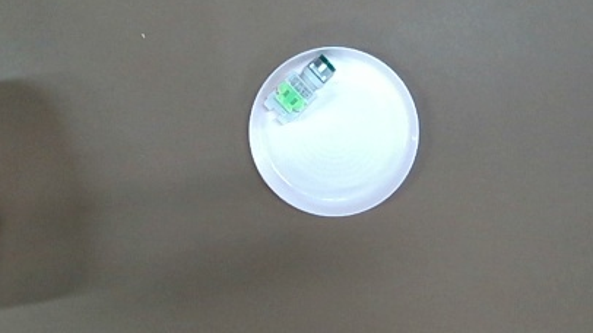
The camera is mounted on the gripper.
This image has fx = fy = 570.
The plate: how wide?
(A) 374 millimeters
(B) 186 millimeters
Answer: B
